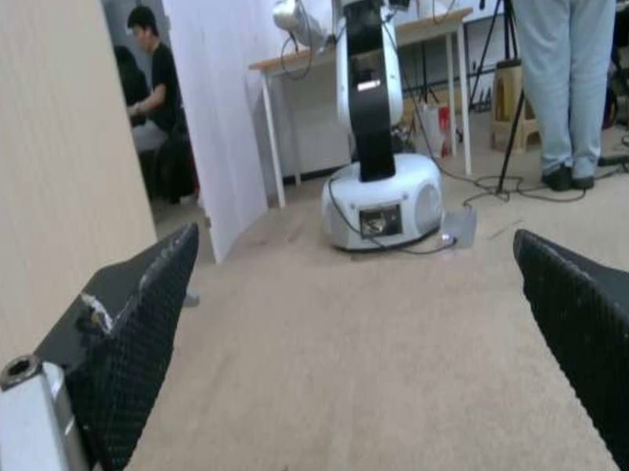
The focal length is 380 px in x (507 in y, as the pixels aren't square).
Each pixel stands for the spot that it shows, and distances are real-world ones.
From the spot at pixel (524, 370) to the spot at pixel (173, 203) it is 2.91 m.
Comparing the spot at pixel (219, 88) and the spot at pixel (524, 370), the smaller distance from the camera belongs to the spot at pixel (524, 370).
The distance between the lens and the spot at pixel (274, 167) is 2.47 m.
